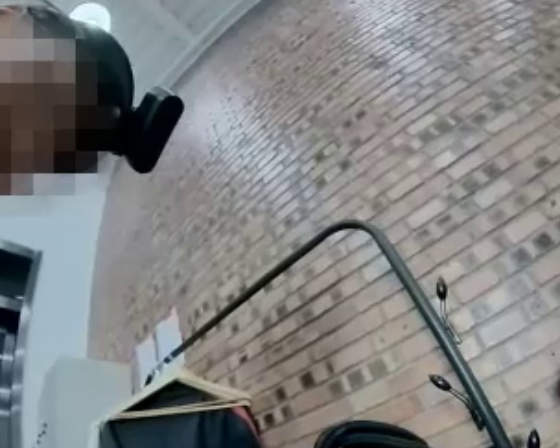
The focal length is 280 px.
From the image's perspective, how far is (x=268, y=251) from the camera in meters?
1.06

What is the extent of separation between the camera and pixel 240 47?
2.62m

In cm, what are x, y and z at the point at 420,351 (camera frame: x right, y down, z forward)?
(33.8, 29.5, 56.5)

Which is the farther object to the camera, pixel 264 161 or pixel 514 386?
pixel 264 161

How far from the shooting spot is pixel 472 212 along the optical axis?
64.6 centimetres

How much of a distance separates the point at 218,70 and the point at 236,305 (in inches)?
100.52

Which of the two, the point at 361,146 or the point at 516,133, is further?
the point at 361,146

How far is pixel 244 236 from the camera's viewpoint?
1194 millimetres

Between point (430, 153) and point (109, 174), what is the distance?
4.33 m

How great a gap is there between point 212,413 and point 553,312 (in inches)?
38.38

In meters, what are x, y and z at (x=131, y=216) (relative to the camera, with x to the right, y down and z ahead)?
(-1.275, -0.105, 2.380)

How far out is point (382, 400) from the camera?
22.13 inches

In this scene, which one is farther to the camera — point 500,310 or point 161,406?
point 161,406

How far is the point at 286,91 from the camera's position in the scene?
1.57 metres

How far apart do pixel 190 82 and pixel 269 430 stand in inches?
134.74

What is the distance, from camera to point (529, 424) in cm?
33.5

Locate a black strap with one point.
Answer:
(385,445)

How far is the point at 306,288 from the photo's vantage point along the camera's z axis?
0.87 meters
